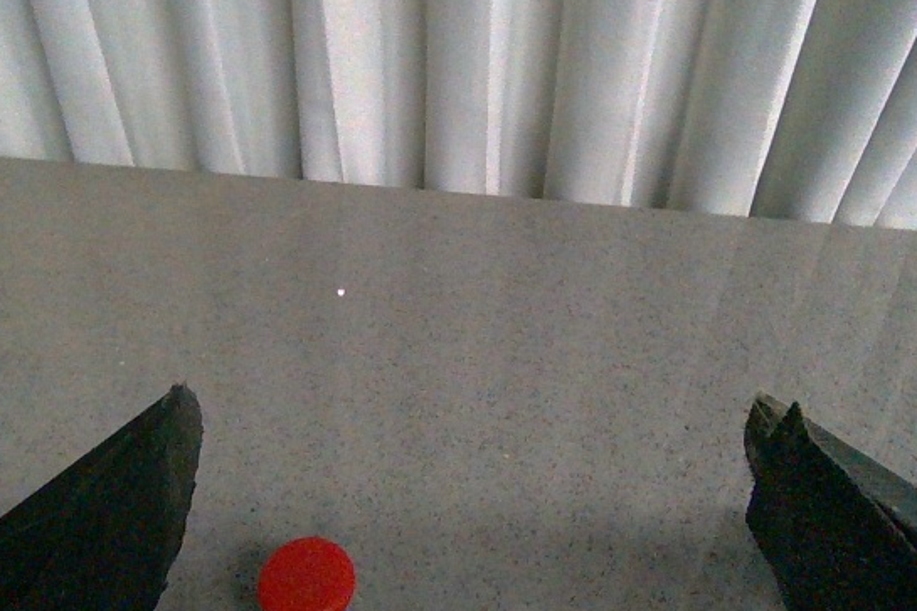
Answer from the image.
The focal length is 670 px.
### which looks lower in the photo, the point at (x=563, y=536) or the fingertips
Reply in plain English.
The point at (x=563, y=536) is lower in the photo.

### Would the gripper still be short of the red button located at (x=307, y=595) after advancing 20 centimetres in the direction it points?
No

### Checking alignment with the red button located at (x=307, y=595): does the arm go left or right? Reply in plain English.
The red button located at (x=307, y=595) is positioned to the gripper's left.

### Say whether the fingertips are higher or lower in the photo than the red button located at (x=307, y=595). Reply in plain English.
The fingertips are higher in the photo.

